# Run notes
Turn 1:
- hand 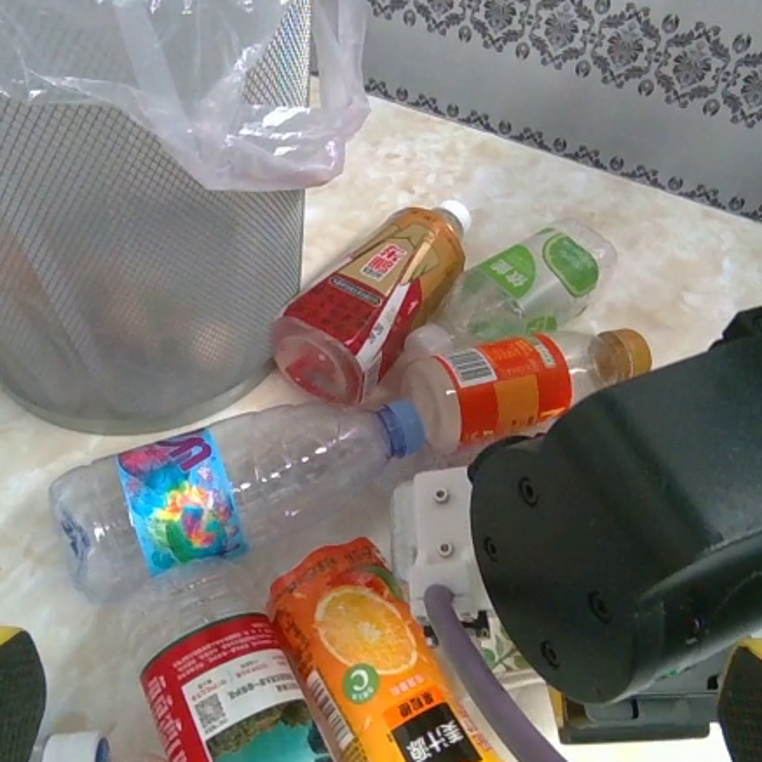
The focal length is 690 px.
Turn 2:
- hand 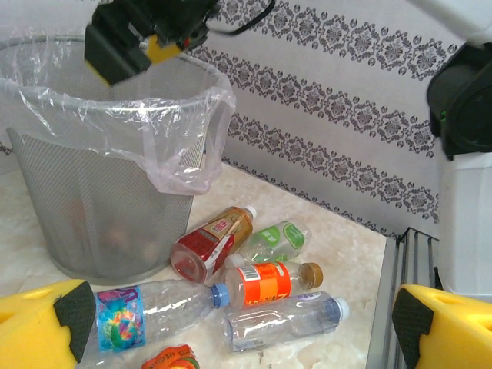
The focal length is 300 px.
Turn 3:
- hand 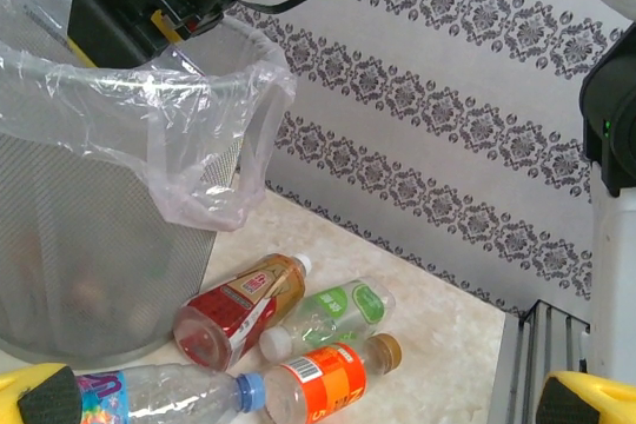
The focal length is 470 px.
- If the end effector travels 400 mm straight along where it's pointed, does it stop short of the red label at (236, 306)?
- Nope
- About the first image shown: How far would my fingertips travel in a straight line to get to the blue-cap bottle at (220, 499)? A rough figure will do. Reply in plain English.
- I'd put it at 248 mm.
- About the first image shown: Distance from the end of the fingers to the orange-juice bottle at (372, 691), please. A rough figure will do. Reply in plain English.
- I estimate 208 mm.
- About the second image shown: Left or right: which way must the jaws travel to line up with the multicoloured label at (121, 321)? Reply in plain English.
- Left, as far as I can tell.
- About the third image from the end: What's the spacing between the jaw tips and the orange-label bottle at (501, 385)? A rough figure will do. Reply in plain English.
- Approximately 303 mm.
